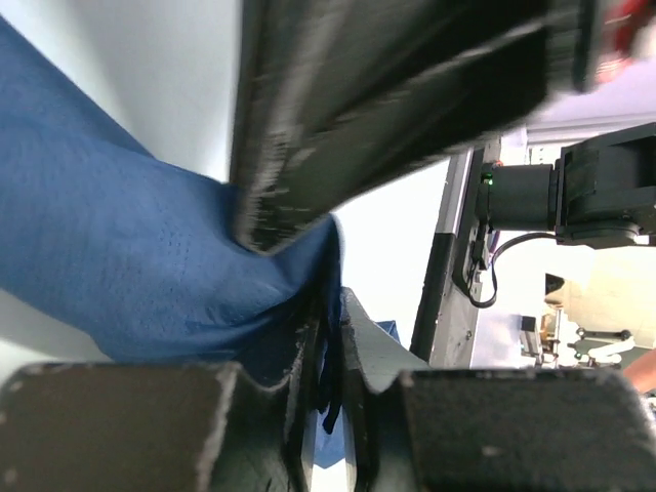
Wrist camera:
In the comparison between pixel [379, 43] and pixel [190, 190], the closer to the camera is pixel [379, 43].
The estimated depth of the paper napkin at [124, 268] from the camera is 8.5 centimeters.
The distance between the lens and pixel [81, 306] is 8.2 centimeters.
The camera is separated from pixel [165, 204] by 9.0 centimeters.
